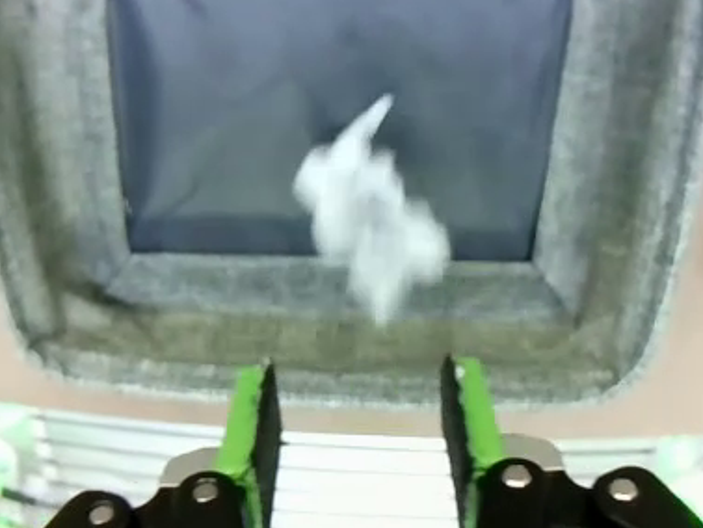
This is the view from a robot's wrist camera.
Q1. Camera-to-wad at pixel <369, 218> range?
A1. approximately 31.5 cm

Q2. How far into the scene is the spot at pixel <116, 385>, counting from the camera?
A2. approximately 28.8 cm

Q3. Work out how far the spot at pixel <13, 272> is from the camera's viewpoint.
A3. approximately 27.3 cm

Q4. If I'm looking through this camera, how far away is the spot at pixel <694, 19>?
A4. approximately 21.8 cm

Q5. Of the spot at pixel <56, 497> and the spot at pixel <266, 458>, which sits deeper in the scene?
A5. the spot at pixel <56, 497>

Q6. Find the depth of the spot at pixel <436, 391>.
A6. approximately 29.2 cm

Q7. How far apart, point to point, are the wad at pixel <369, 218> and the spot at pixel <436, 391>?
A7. approximately 8.5 cm

